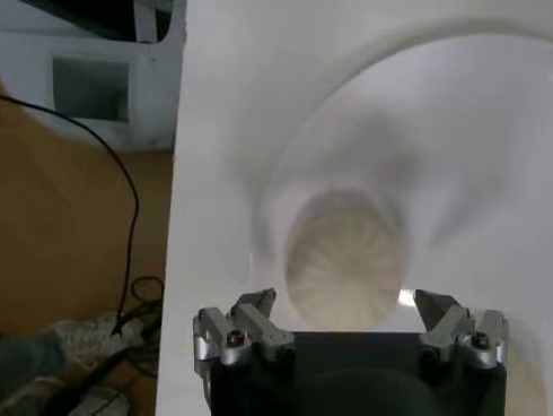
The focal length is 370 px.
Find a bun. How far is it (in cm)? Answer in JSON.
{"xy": [343, 259], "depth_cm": 22.6}
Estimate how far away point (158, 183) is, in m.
1.011
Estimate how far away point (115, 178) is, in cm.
101.5
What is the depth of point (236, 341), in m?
0.148
